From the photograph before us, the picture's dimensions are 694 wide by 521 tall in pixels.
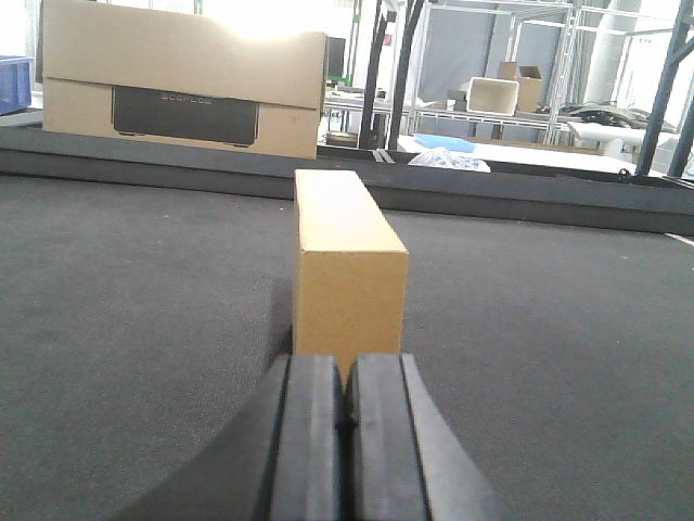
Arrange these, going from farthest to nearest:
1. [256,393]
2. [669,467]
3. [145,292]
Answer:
[145,292], [669,467], [256,393]

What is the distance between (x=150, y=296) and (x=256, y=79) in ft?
1.714

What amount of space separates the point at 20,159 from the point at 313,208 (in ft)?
2.580

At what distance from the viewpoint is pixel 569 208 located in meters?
1.015

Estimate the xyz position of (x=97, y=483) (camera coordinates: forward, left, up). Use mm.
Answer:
(301, 135, -138)

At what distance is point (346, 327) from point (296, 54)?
746mm

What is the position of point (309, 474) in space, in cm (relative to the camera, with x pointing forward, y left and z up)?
(7.7, 0.4, -3.4)

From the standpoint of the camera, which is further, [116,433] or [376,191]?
[376,191]

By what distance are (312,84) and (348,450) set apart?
36.01 inches

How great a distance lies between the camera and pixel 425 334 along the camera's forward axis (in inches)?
20.42

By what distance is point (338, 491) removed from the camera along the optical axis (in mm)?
76

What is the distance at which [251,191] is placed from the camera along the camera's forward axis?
95.8 cm

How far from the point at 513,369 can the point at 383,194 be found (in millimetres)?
560

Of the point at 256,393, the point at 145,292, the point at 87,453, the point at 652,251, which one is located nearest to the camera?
the point at 256,393

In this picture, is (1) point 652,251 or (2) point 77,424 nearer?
(2) point 77,424

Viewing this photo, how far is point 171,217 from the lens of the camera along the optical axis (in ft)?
2.603

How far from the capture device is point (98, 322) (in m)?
0.476

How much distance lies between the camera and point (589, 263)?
0.795 meters

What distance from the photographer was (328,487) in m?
0.075

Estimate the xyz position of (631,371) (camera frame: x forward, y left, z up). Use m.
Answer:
(0.492, -0.267, -0.122)

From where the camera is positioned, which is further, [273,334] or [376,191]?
[376,191]

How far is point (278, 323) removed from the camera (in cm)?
50.5

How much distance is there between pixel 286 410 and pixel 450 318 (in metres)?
0.489
